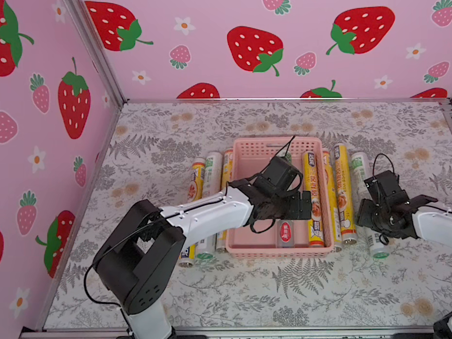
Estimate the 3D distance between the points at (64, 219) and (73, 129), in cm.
24.6
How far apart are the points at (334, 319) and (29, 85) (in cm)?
87.9
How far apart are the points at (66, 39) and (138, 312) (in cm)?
85.2
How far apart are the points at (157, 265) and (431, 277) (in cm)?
69.6
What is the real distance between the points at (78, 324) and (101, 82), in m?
0.72
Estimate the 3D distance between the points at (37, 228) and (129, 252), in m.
0.48
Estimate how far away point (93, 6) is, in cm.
101.0
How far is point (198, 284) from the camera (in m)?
0.85
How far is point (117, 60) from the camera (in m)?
1.13
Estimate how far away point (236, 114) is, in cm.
119.9
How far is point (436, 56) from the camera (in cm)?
114.1
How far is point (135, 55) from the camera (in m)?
1.12
